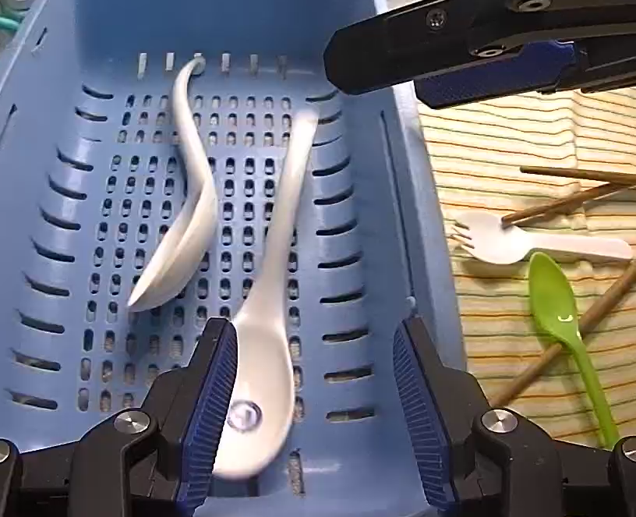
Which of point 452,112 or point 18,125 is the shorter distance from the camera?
It's point 18,125.

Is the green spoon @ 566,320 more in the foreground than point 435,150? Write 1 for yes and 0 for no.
1

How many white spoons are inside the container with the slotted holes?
There are two white spoons inside it.

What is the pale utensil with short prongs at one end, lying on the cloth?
A white fork or spork

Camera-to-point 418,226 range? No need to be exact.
Somewhere near 156 mm.

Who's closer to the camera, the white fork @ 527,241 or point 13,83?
Point 13,83 is closer.

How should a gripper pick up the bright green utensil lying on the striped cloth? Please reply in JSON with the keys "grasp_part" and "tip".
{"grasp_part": "handle", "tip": "Close gently across the narrow handle and lift slowly so that it doesn't slip or disturb the stick beneath it."}

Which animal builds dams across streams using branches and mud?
Beavers build dams across streams using branches and mud.

